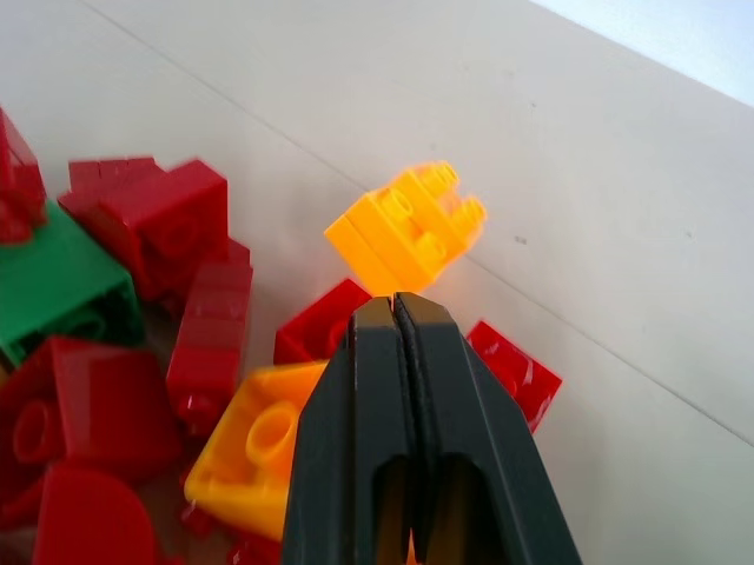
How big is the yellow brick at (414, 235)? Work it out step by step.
True span ≈ 3.3 cm
Edge pixels: (378, 189), (442, 270)
Apparent span = sqrt((442 - 378)^2 + (270 - 189)^2) = 103 px
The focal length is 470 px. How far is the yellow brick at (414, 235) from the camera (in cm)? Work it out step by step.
Depth = focal length * true span / apparent span = 470 * 3.3 / 103 = 15.1 cm
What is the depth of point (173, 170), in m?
0.140
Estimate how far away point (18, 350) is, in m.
0.109
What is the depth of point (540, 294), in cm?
19.0
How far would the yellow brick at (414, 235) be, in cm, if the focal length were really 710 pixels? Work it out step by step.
Depth = focal length * true span / apparent span = 710 * 3.3 / 103 = 22.7 cm
